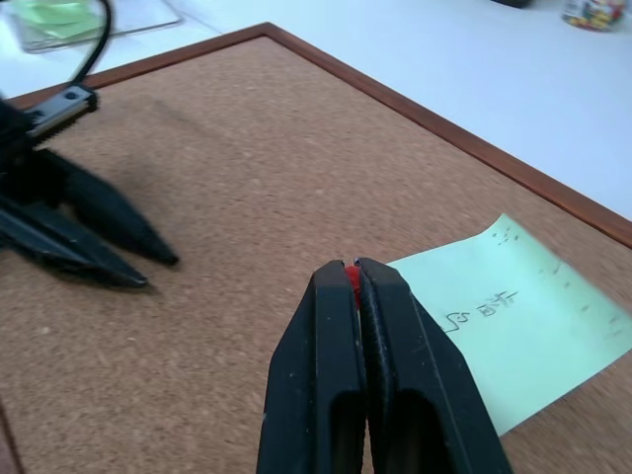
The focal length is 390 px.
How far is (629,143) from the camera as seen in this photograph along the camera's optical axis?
265 mm

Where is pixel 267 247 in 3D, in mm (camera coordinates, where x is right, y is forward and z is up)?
(-22, 186, -5)

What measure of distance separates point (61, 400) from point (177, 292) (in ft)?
0.185

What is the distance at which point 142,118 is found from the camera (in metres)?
0.250

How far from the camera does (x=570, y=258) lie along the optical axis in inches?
7.47

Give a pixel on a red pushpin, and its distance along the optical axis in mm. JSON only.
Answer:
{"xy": [350, 276], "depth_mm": 88}

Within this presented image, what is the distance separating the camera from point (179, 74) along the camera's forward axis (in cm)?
29.0

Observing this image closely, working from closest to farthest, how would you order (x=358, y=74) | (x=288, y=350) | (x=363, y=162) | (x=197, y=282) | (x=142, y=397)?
1. (x=288, y=350)
2. (x=142, y=397)
3. (x=197, y=282)
4. (x=363, y=162)
5. (x=358, y=74)

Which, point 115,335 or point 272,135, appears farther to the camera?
point 272,135

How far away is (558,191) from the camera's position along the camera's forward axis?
220 mm

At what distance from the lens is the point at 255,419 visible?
0.137 metres

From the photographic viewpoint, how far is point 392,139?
0.246 meters

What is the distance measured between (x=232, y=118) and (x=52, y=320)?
158mm

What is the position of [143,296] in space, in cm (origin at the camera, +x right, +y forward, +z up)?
(-7.4, 16.6, -2.6)

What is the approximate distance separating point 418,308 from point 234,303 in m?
0.108

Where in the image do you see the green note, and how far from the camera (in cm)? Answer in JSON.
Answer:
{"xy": [514, 320], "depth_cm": 13.7}

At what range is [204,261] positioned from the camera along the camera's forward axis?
179 millimetres

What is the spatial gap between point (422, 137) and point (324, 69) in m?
0.108

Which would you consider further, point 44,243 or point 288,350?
point 44,243
